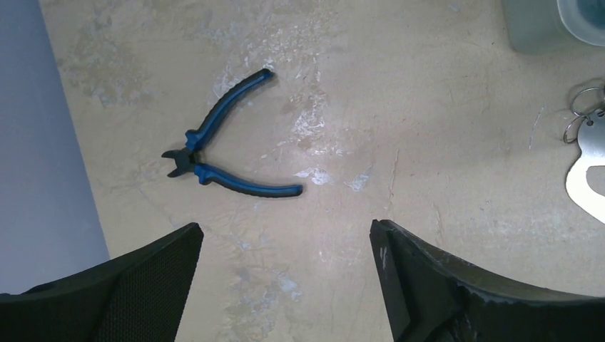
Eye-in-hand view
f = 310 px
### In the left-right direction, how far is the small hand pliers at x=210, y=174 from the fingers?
From here, 8.8 cm left.

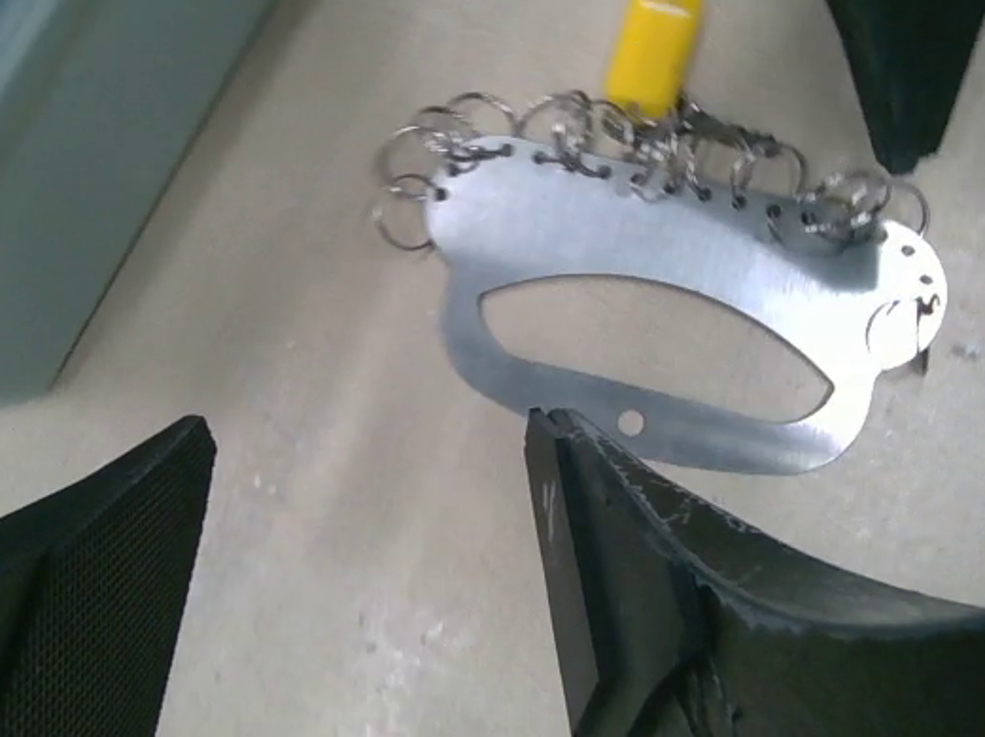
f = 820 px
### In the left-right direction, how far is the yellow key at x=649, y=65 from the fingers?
From here, 7.8 cm right.

